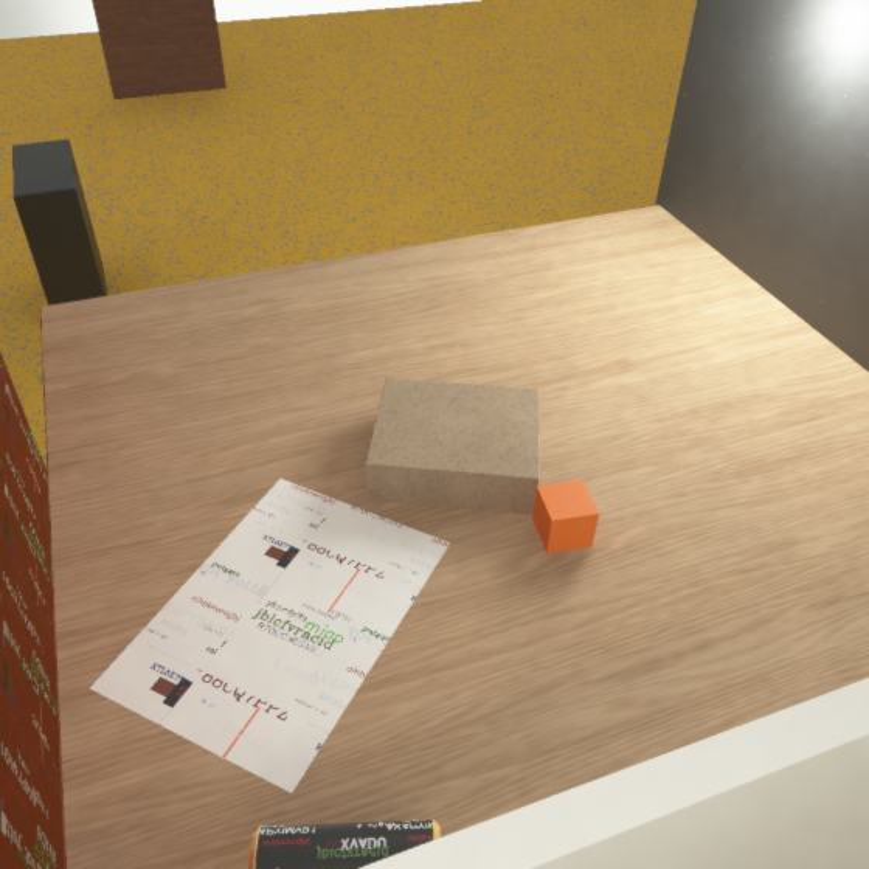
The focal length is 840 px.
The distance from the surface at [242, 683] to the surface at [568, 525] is 34.5 cm.
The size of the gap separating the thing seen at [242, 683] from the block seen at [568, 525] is 9.4 cm.
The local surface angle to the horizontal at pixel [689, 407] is 0°.
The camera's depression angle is 41°.
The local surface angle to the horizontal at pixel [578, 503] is 0°.
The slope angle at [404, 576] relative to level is 0°.
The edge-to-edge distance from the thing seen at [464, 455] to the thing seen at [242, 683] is 1.4 cm.
